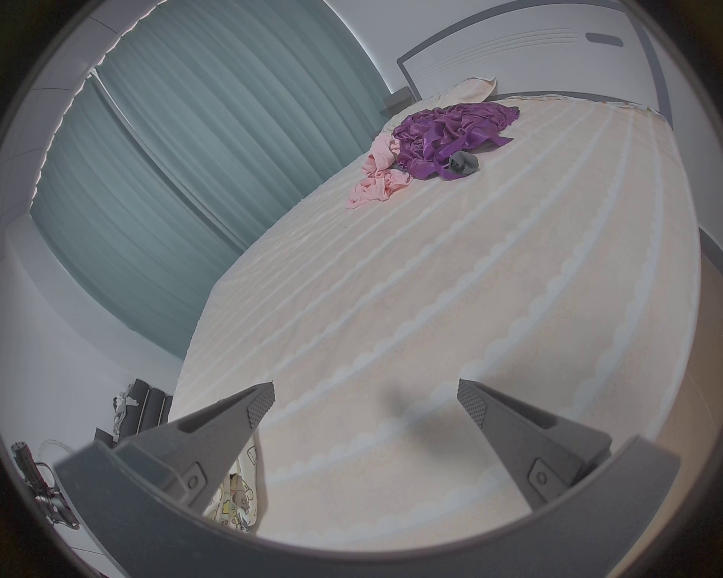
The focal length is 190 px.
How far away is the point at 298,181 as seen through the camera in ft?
4.399

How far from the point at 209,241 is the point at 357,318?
1.673 metres

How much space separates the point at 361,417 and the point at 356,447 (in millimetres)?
29

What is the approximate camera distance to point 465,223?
0.248m

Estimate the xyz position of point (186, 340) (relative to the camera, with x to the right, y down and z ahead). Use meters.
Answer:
(-1.914, 0.552, 1.652)

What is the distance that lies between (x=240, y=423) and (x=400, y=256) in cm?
26.4

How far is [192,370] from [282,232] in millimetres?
667

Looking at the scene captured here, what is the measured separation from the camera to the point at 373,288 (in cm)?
27.3

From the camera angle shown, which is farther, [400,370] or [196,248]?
[196,248]

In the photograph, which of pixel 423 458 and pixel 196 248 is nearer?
pixel 423 458

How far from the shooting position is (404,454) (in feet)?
0.417

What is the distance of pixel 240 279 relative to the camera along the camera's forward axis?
29.94 inches

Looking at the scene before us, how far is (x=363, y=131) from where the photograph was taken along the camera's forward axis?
1.326 metres

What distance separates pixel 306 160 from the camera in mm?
1283

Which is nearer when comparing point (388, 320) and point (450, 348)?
point (450, 348)

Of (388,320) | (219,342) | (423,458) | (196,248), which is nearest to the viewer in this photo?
(423,458)

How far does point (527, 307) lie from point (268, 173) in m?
1.627

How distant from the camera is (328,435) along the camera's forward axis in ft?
0.560

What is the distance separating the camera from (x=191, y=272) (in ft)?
4.495

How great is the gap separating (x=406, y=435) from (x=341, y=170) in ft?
4.153

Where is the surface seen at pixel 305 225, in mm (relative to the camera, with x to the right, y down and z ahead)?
(-201, -229, 668)

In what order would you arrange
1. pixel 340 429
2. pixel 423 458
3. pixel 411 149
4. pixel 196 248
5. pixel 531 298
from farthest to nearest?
1. pixel 196 248
2. pixel 411 149
3. pixel 340 429
4. pixel 531 298
5. pixel 423 458

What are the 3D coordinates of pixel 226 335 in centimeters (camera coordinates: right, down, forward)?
(-38.5, 13.0, 48.5)
